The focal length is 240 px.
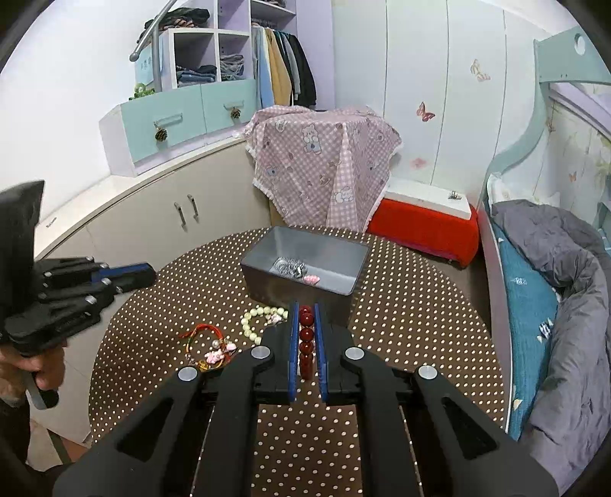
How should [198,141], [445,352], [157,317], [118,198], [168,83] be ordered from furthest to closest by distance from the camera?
[198,141]
[168,83]
[118,198]
[157,317]
[445,352]

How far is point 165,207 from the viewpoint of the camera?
0.734 m

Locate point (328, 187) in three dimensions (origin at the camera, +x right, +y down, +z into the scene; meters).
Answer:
(0.102, -0.262, 0.979)

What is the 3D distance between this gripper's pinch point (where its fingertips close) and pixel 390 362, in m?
0.167

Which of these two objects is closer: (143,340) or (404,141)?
(143,340)

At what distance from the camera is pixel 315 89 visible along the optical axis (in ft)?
4.161

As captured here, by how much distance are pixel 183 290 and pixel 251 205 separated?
883mm

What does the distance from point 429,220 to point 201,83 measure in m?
1.362

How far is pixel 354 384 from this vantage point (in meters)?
0.068

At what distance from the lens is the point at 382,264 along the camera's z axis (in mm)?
360

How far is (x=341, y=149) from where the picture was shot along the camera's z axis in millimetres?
863

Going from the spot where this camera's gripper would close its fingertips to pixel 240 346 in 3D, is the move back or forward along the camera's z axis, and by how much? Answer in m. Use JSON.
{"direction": "forward", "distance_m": 0.129}

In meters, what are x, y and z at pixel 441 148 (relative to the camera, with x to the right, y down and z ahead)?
(0.882, -0.652, 1.232)

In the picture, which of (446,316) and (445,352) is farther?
(446,316)

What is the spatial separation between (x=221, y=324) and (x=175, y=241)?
0.669 m

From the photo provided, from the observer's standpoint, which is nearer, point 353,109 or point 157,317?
point 157,317

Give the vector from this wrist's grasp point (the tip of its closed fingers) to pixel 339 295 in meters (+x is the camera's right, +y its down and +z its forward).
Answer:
(0.034, 0.011, 0.108)

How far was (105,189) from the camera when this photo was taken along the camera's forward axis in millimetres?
635

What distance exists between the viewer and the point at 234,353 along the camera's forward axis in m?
0.251

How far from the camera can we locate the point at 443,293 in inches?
12.00

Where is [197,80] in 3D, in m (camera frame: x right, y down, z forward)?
(-0.454, -0.717, 0.737)

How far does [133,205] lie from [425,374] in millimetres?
837

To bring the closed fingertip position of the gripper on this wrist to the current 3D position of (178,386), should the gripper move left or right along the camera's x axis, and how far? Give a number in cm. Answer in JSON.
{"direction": "left", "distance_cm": 4.0}

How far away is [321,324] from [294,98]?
143.8 cm

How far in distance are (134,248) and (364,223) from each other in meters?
1.076

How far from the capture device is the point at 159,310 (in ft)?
0.975

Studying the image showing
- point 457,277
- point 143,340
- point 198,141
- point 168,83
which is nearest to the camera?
point 143,340
